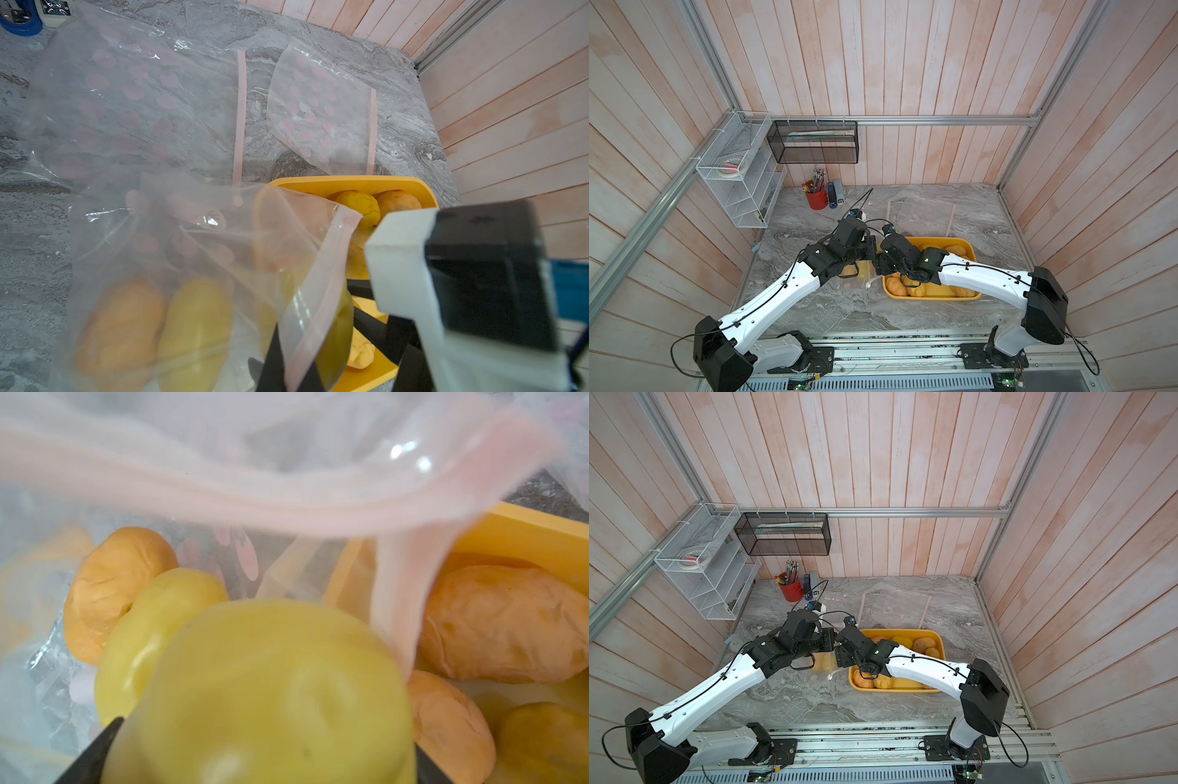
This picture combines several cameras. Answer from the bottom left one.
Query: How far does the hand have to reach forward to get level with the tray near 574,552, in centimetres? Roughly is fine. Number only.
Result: 8
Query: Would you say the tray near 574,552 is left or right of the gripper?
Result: right
